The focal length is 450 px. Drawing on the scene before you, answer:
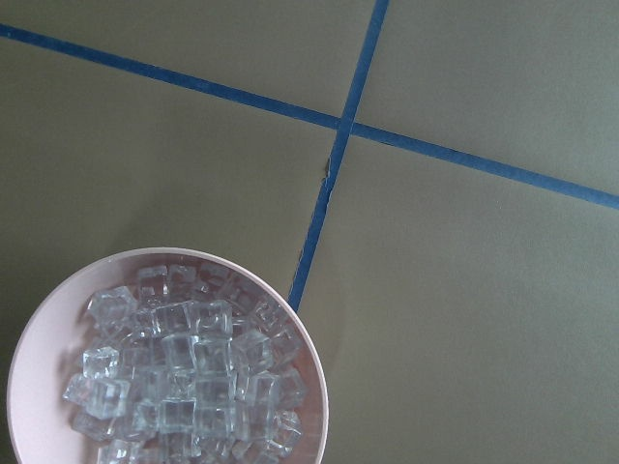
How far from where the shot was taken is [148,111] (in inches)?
14.48

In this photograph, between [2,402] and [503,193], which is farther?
[2,402]

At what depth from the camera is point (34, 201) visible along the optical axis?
0.375m

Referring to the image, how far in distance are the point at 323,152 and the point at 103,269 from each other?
185mm

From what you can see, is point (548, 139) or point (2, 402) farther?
point (2, 402)

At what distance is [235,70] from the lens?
0.363m

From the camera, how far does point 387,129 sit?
0.360 meters

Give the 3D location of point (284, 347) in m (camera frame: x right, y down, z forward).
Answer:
(-0.018, 0.082, 0.315)

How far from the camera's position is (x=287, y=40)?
0.360 m

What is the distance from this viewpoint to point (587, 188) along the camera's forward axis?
355 mm

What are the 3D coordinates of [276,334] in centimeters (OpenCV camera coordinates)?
(-2.4, 7.2, 30.8)

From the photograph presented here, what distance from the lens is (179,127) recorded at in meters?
0.367

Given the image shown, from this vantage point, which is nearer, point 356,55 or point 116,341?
point 116,341

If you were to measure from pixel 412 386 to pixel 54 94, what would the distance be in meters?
0.382

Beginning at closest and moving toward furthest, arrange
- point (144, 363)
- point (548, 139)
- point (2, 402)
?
point (144, 363) < point (548, 139) < point (2, 402)

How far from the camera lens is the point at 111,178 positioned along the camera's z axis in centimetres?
37.1

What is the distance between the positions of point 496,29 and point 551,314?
0.761 feet

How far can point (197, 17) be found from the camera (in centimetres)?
36.3

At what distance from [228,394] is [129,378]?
0.072m

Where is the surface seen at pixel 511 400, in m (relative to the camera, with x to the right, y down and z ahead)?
(0.164, 0.139, 0.364)

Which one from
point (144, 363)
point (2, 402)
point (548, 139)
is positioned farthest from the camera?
point (2, 402)

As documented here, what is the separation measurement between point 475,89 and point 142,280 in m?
0.294

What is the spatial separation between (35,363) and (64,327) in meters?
0.028
